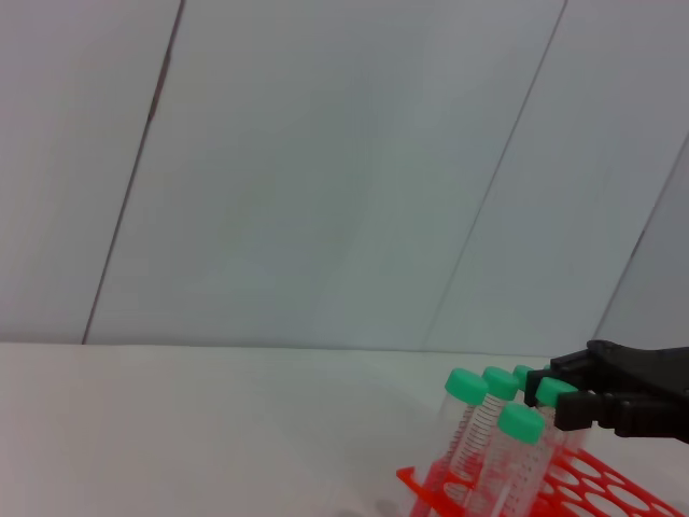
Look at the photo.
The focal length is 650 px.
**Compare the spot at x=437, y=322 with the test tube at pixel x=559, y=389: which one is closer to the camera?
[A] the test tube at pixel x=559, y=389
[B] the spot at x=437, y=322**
[A] the test tube at pixel x=559, y=389

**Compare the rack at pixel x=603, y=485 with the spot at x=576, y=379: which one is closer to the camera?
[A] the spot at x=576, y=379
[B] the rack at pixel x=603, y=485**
[A] the spot at x=576, y=379

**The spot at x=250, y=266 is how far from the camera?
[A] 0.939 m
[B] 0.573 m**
[B] 0.573 m

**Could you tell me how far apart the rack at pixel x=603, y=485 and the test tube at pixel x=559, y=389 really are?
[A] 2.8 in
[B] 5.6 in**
[B] 5.6 in

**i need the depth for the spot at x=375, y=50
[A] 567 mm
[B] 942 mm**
[A] 567 mm

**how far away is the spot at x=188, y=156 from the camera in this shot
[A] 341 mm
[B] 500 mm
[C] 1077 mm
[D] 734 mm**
[B] 500 mm

